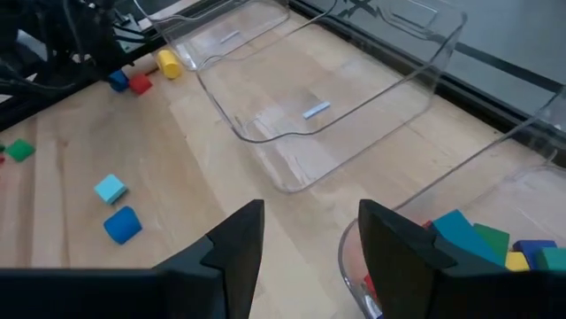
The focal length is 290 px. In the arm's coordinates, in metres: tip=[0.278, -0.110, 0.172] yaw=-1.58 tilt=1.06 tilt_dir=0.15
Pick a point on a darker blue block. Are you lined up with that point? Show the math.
Darker blue block: at (525, 246)
Going straight down, the gripper lands at: (354, 310)
Offset right in the image ≈ 0.140 m
Offset up in the image ≈ 0.035 m
Image right, in the arm's axes = (cos(yaw), sin(yaw)) = (cos(-1.58), sin(-1.58)) = (-0.009, -1.000)
Image up, in the arm's axes = (-sin(yaw), cos(yaw)) = (1.000, -0.009)
Move = offset right × image right + offset up × image up = 0.140 × (-0.009, -1.000) + 0.035 × (1.000, -0.009) = (0.034, -0.140) m
New position = tip + move = (0.278, -0.110) + (0.034, -0.140) = (0.312, -0.250) m
Distance to move = √(0.034² + (-0.140)²) = 0.144 m
Lined up (within 0.02 m)? 0.144 ≥ 0.02, so no
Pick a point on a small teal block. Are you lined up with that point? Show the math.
Small teal block: at (110, 187)
Going straight down, the gripper lands at: (354, 310)
Offset right in the image ≈ -0.292 m
Offset up in the image ≈ 0.153 m
Image right, in the arm's axes = (cos(yaw), sin(yaw)) = (cos(-1.58), sin(-1.58)) = (-0.009, -1.000)
Image up, in the arm's axes = (-sin(yaw), cos(yaw)) = (1.000, -0.009)
Move = offset right × image right + offset up × image up = -0.292 × (-0.009, -1.000) + 0.153 × (1.000, -0.009) = (0.156, 0.291) m
New position = tip + move = (0.278, -0.110) + (0.156, 0.291) = (0.434, 0.181) m
Distance to move = √(0.156² + 0.291²) = 0.330 m
Lined up (within 0.02 m)? 0.330 ≥ 0.02, so no
